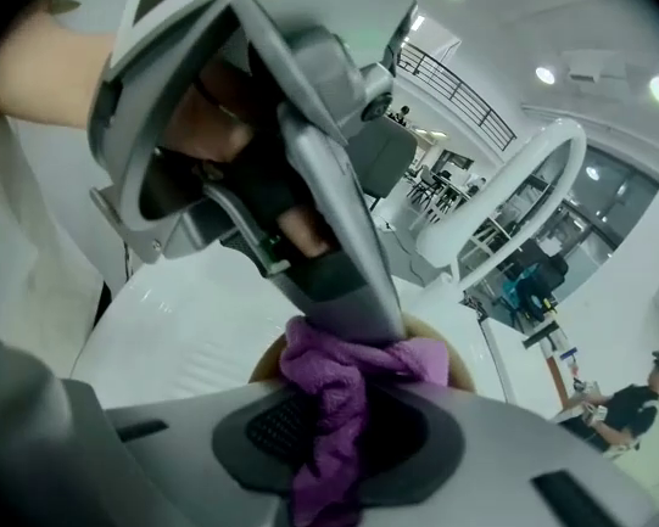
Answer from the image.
The distance between the lens and the cloth at (333, 397) is 58mm.
Depth-wise, of the spot at pixel (451, 310) and the spot at pixel (480, 152), the nearer is the spot at pixel (451, 310).
The camera sees the spot at pixel (357, 323) at a depth of 76mm.
The depth at the spot at pixel (500, 376) is 339mm.
The spot at pixel (417, 264) lies at roughly 1551mm from the camera.
